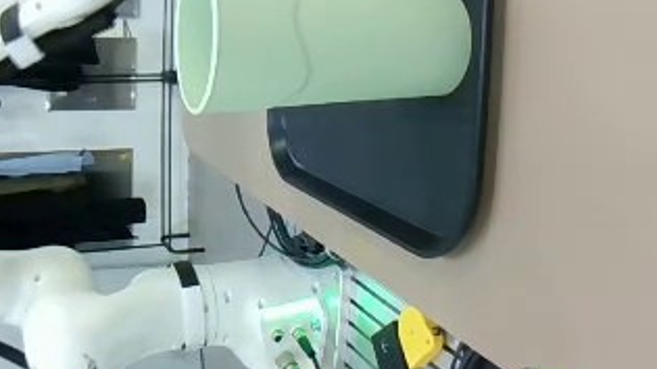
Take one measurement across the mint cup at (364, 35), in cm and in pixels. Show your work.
Real size ≈ 17.4 cm
Edges: (174, 35), (470, 35)
Size in the image = 470 − 174 = 296 px
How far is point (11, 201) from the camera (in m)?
3.826
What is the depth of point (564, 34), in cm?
36.1
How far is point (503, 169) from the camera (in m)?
0.414
